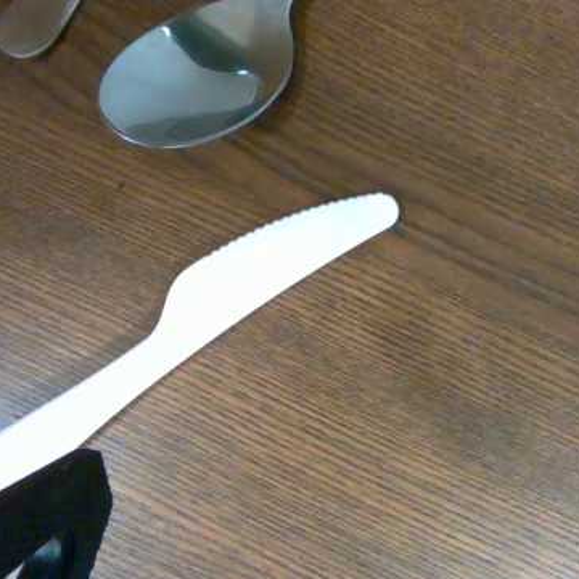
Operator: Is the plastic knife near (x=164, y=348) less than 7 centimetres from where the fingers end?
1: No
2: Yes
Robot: 1: No
